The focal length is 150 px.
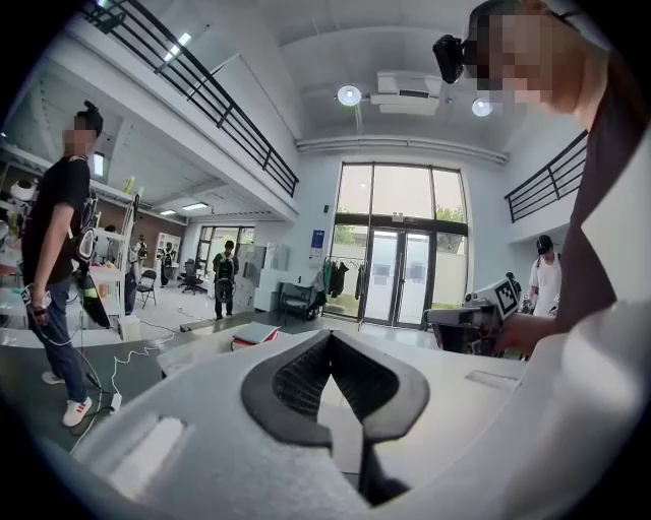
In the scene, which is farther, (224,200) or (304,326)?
(224,200)

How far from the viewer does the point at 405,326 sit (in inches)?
126.20

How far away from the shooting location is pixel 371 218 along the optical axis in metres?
3.75

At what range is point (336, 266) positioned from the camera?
3.46 metres

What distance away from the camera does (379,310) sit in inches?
135.61

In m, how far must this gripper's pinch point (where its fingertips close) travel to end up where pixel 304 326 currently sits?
3.13

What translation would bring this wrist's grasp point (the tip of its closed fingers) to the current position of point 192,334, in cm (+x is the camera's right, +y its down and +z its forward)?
(-188.5, 105.8, 149.0)

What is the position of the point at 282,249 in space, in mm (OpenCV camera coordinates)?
(-1110, -158, 3728)

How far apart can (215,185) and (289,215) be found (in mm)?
1820

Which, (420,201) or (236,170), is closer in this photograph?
(236,170)

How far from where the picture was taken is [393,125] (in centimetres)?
338.0

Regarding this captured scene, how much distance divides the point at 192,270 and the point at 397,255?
6275mm

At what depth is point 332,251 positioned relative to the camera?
155.79 inches

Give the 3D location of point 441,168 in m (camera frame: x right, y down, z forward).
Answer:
(3.301, -2.523, 3.443)

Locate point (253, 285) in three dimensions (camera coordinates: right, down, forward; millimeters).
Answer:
(-1843, 766, 3620)

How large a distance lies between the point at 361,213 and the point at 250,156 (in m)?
2.85

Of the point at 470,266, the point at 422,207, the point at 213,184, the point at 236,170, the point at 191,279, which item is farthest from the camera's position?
the point at 191,279

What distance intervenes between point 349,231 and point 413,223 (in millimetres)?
1623

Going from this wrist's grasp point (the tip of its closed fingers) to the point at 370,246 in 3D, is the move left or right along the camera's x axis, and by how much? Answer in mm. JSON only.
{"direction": "right", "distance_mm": 1075}

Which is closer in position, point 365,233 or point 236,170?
point 236,170

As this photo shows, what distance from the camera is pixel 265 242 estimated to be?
4215 mm

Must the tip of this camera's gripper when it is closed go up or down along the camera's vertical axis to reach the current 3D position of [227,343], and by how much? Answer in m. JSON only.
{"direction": "down", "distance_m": 0.374}

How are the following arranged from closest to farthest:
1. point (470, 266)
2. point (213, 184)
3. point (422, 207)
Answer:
point (213, 184) → point (470, 266) → point (422, 207)

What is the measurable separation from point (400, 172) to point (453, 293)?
11.442ft

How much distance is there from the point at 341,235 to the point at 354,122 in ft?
11.70

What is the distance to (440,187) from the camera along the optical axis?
3427 millimetres

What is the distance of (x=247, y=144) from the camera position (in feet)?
7.78
